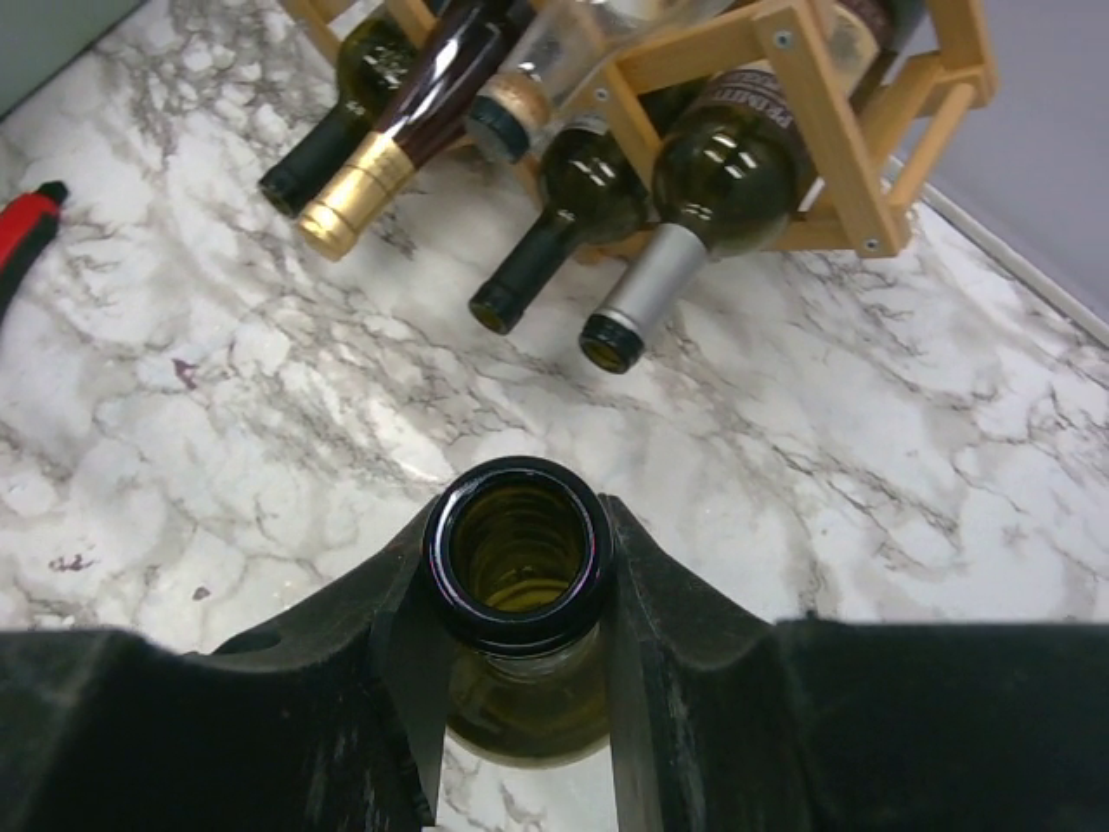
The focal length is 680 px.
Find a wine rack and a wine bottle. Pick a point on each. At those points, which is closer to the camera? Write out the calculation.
Wine rack: at (856, 215), depth ~ 30.6 cm
Wine bottle: at (517, 536), depth ~ 13.7 cm
Compare the depths: 13.7 < 30.6
Closer: wine bottle
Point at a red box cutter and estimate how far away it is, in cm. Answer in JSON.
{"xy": [28, 221], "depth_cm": 46.5}
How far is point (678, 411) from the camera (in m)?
0.45
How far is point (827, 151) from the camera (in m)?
0.29
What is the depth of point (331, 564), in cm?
41.2
